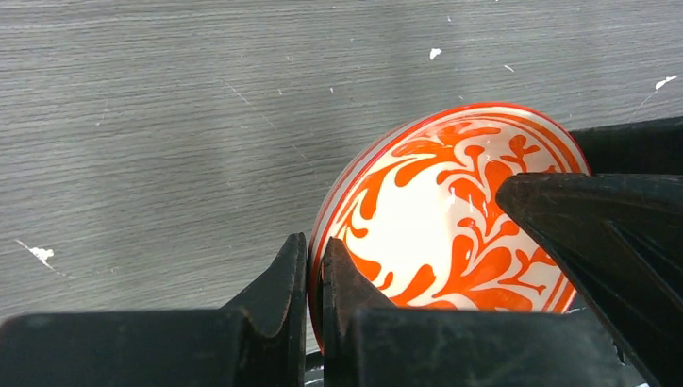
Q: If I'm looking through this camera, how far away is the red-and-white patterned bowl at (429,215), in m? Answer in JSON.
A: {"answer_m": 0.173}
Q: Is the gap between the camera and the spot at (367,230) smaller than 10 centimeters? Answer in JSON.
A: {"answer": false}
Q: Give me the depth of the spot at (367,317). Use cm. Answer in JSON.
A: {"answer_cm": 3.4}
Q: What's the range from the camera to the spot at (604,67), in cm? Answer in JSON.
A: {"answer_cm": 34.8}
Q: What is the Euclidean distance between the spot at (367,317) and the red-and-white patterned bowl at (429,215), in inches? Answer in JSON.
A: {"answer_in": 5.6}
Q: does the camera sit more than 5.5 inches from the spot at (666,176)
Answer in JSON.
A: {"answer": false}
